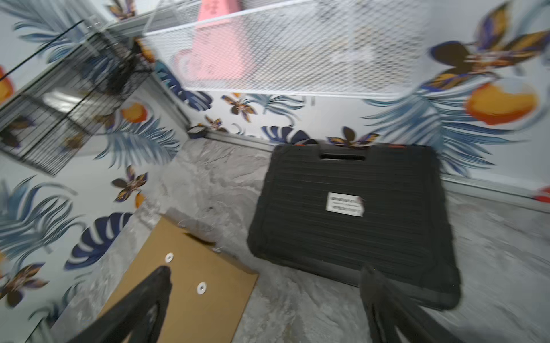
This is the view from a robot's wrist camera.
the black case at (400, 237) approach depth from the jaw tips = 19 centimetres
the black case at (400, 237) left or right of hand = Right
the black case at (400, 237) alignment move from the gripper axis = 23 centimetres right, 17 centimetres down
